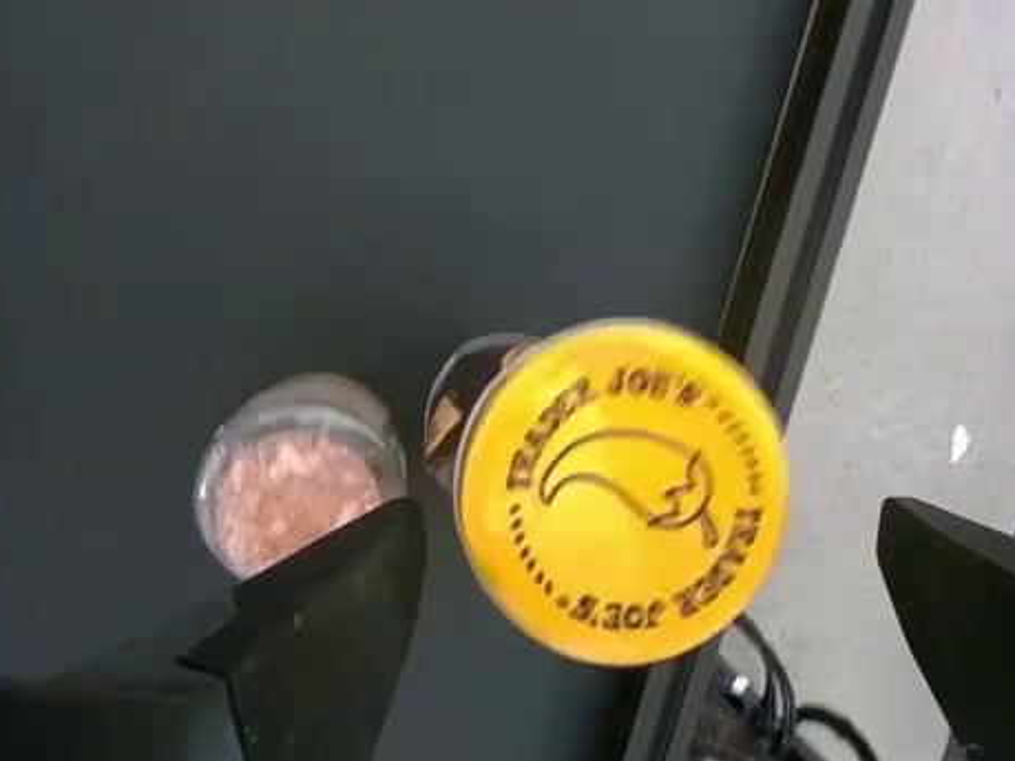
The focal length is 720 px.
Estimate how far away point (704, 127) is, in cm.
20.5
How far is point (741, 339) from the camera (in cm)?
20.6
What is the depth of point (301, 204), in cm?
18.0
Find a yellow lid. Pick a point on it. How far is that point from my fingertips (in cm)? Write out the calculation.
Where the fingertips would meet: pixel (649, 523), depth ≈ 10.9 cm
Yellow lid: pixel (624, 465), depth ≈ 10.2 cm
Forward = object depth − fingertip depth = 10.2 − 10.9 = -0.7 cm
Right of the fingertips ≈ -0.4 cm
Down from the fingertips ≈ -0.9 cm
Total distance = √(forward² + right² + down²) = √((-0.7)² + (-0.4)² + (-0.9)²) = 1.2 cm
